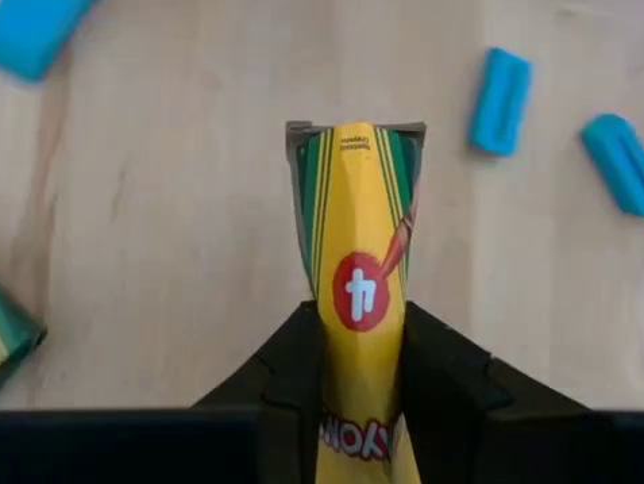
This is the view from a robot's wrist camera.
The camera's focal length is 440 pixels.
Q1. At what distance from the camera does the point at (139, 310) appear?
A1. The camera sees the point at (139, 310) at a depth of 17.7 cm.

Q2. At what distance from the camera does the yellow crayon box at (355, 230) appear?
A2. The camera sees the yellow crayon box at (355, 230) at a depth of 8.6 cm.

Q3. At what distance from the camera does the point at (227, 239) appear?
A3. The camera sees the point at (227, 239) at a depth of 18.9 cm.

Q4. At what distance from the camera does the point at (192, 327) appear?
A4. The camera sees the point at (192, 327) at a depth of 18.2 cm.

